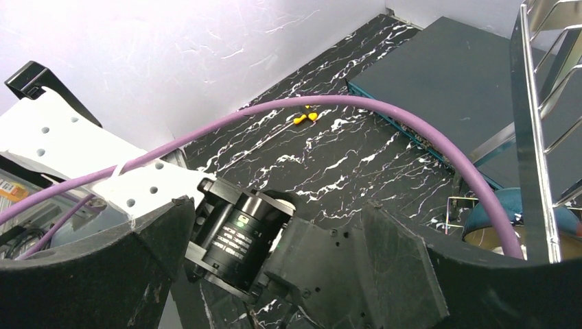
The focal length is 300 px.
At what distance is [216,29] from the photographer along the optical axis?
2.237ft

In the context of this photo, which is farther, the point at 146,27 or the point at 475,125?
the point at 146,27

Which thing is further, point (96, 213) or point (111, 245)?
point (96, 213)

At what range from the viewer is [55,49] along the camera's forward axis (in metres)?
0.559

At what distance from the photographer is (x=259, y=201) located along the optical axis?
232 millimetres

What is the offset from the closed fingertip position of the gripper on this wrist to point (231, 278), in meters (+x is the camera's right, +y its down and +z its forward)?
(-0.035, 0.062, 0.063)

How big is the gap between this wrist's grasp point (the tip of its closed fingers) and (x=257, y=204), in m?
0.085

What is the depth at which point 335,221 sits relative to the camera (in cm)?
55.6

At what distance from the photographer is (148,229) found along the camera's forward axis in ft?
0.329

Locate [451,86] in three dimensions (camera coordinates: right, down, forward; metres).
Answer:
(0.320, -0.164, 0.592)

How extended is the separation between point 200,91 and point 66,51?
0.276 m

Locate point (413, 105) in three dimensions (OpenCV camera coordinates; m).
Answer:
(0.245, -0.124, 0.595)

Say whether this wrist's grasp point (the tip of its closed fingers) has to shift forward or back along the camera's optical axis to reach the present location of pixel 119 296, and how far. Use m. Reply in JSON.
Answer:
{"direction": "back", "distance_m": 0.066}

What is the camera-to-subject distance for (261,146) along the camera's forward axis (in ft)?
2.397

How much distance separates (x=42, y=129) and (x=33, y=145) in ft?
0.048

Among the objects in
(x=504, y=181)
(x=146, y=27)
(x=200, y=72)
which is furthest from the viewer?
(x=200, y=72)

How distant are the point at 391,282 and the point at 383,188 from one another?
47.6 centimetres

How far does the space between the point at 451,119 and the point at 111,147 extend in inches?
21.46

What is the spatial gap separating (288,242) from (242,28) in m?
0.640

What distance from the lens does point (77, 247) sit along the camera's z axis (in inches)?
3.25

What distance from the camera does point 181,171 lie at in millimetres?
240

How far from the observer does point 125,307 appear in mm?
86

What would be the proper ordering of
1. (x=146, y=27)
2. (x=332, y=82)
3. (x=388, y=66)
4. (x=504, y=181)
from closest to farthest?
(x=504, y=181) → (x=146, y=27) → (x=388, y=66) → (x=332, y=82)

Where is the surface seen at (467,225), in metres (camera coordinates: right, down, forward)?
(0.222, 0.073, 0.374)

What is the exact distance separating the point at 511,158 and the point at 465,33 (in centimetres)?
34.1

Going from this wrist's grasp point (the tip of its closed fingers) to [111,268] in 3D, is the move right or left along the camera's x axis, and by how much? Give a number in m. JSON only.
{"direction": "left", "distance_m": 0.041}

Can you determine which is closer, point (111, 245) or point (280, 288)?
point (111, 245)
